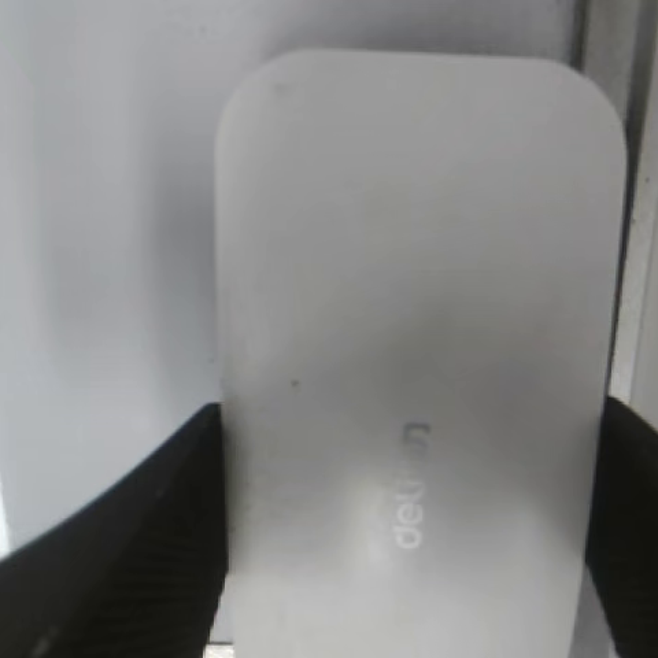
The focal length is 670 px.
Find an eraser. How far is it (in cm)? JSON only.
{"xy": [418, 331], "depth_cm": 10.0}
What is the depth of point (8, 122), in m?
0.121
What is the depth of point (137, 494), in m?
0.085
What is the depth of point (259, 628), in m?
0.115
